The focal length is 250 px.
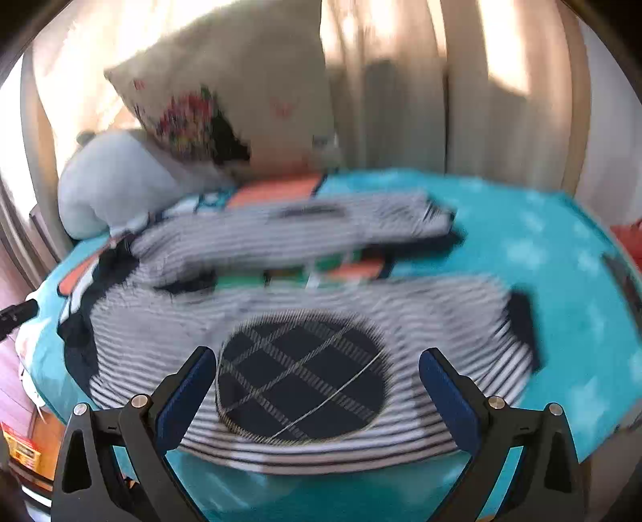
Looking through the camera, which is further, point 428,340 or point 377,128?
point 377,128

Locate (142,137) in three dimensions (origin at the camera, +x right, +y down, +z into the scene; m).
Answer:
(-0.290, -0.230, 0.284)

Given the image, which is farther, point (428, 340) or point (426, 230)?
point (426, 230)

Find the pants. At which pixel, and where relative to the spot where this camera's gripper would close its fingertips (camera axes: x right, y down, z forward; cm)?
[361,305], offset (2.7, -1.8, 2.7)

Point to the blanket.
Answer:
(562, 257)

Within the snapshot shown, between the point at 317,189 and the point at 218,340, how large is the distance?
0.235 m

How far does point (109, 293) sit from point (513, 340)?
349 millimetres

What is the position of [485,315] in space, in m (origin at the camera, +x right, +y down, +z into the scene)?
(0.107, 0.025, 0.129)

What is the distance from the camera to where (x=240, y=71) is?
0.206 m

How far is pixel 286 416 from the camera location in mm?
112

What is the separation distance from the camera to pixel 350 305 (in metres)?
0.158

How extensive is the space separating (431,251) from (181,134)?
1.209 ft

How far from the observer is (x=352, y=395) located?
0.116m

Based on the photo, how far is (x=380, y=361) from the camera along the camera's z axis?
0.127 meters

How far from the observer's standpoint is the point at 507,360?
0.357 ft

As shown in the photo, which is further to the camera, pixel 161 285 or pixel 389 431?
pixel 161 285

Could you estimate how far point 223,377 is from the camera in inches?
5.14

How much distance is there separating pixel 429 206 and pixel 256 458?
253 millimetres

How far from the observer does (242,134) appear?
0.283 meters
